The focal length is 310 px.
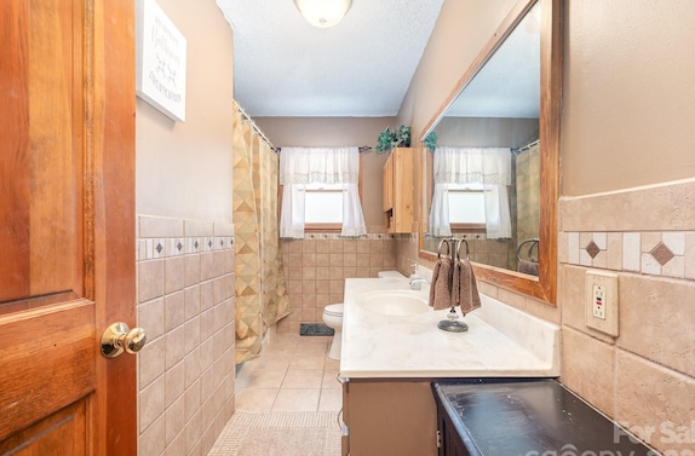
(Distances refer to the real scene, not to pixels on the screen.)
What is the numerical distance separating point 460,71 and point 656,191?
47.7 inches

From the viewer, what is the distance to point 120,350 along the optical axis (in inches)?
26.2

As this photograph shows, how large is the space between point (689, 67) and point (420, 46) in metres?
2.00

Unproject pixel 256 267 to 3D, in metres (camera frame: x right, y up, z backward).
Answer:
(-0.69, -0.30, -2.29)

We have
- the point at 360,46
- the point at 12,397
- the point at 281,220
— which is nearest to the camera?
the point at 12,397

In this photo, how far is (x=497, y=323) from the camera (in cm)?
110

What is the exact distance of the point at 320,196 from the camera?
11.6 feet

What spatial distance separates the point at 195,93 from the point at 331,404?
197 centimetres

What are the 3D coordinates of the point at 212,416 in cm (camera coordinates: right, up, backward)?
(-71, -99, -158)

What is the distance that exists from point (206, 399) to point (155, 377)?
50cm

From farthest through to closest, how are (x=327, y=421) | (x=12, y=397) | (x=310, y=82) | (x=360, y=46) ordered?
1. (x=310, y=82)
2. (x=360, y=46)
3. (x=327, y=421)
4. (x=12, y=397)

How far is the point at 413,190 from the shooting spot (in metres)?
2.53

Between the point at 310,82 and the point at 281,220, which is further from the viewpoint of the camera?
the point at 281,220

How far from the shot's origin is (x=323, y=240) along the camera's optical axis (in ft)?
11.3

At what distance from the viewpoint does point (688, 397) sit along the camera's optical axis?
47 cm

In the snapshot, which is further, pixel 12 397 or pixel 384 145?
pixel 384 145

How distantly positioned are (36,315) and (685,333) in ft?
3.50

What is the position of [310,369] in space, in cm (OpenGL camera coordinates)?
(-30, -117, -249)

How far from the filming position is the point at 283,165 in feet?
11.2

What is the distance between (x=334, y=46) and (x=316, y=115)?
1.26m

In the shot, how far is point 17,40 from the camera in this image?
1.68 ft

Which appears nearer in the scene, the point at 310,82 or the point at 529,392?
the point at 529,392

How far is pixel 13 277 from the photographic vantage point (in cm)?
50
